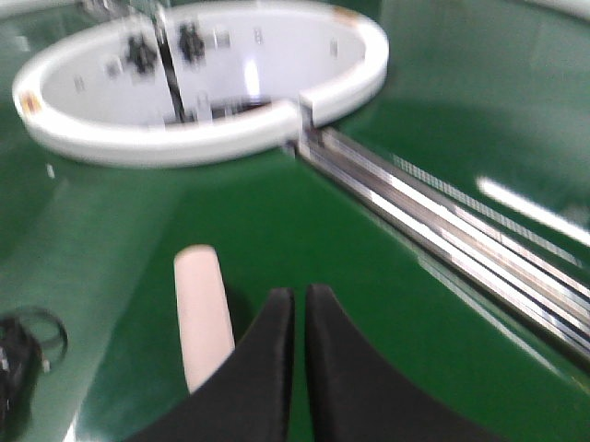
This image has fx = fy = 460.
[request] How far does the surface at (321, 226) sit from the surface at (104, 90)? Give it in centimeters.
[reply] 65.9
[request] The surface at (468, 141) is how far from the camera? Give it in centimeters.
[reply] 63.5
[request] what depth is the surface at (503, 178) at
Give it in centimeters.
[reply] 56.7
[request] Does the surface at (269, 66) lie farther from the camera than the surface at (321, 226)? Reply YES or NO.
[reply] YES
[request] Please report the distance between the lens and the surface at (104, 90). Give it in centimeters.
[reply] 94.3
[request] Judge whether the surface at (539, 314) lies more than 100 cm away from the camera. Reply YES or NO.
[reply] NO
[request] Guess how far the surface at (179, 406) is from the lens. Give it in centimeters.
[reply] 7.0
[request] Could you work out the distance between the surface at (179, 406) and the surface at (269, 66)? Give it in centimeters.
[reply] 108.8
